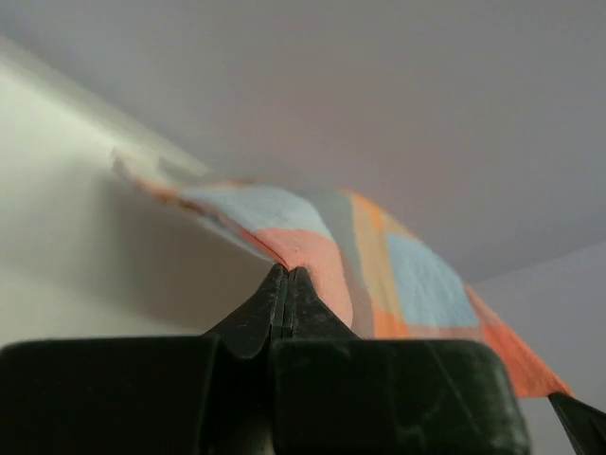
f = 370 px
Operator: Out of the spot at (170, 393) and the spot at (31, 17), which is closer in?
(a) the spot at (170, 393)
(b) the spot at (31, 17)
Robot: a
